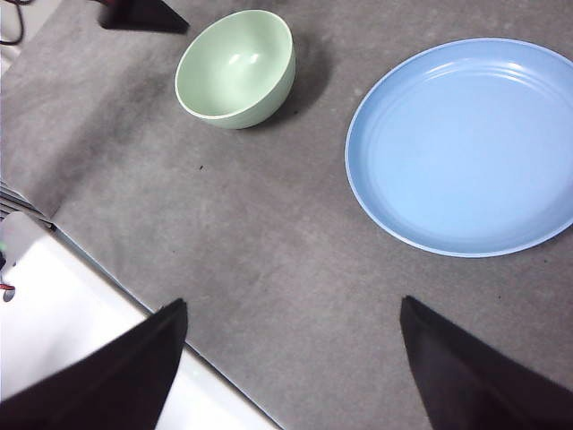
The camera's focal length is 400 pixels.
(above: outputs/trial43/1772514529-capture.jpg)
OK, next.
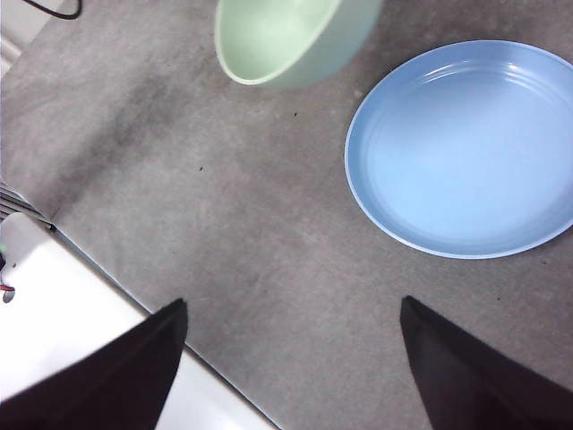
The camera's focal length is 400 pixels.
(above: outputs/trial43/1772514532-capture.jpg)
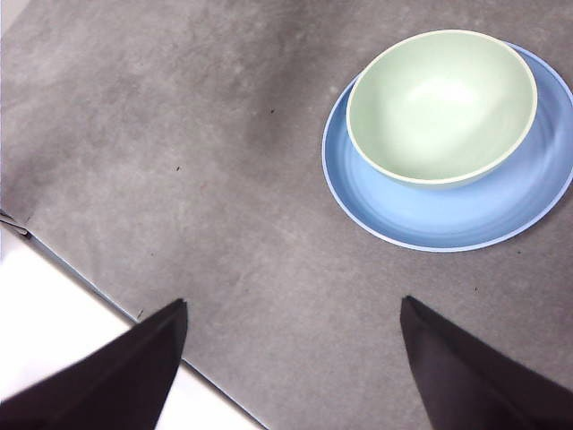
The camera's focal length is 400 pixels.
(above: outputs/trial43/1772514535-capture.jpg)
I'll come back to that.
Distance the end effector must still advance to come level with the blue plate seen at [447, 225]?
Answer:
about 7.8 in
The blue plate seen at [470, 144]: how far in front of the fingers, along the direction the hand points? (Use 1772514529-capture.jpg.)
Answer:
about 9.7 in
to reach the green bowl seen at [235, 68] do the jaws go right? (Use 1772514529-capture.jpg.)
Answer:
nope
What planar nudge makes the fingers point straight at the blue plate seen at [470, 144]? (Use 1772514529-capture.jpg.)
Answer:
6.0 in right, 0.1 in up
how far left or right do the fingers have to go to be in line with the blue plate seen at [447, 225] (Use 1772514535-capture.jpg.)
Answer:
4.9 in right
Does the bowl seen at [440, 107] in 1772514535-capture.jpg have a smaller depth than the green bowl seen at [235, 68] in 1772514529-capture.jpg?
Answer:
yep
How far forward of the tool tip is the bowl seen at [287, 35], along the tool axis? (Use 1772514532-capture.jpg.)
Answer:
about 11.7 in
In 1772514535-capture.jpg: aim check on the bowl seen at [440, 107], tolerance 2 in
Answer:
nope
